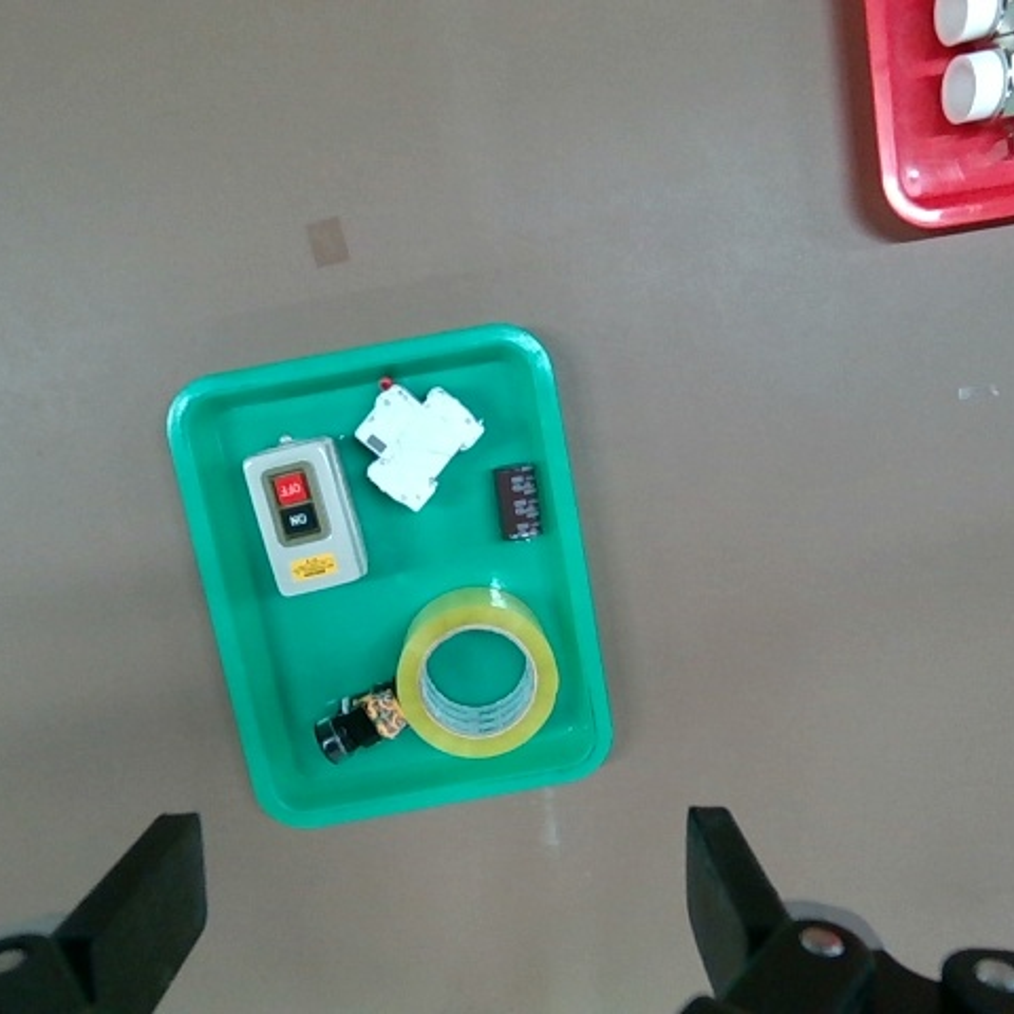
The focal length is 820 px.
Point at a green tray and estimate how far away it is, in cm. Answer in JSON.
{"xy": [313, 649], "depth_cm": 60.7}
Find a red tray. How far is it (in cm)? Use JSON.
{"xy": [947, 174], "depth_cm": 56.5}
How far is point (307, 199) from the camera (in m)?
0.556
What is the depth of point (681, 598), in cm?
61.1
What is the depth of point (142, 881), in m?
0.125
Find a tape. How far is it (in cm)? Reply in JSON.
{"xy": [463, 729], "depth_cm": 57.5}
